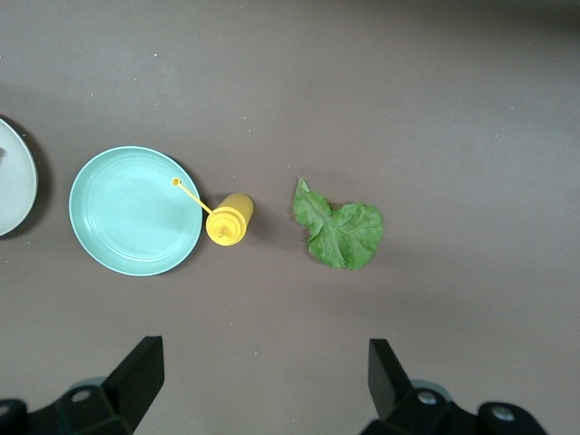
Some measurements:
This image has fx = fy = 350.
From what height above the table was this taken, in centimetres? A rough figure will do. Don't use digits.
fifty-five centimetres
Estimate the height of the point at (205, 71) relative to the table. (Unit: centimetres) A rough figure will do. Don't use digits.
zero centimetres
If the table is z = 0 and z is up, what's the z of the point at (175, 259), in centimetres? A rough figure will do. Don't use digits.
two centimetres
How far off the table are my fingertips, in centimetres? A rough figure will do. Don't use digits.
forty centimetres
